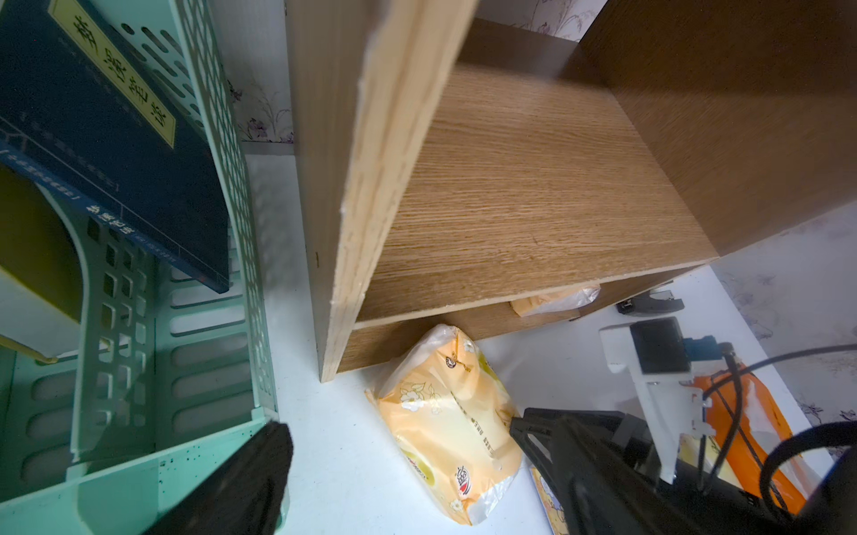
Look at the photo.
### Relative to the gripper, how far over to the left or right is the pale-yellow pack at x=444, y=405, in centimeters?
right by 1.7 cm

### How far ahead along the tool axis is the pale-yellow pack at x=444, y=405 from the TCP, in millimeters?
approx. 103 mm

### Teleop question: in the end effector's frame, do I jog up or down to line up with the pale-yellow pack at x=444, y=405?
down

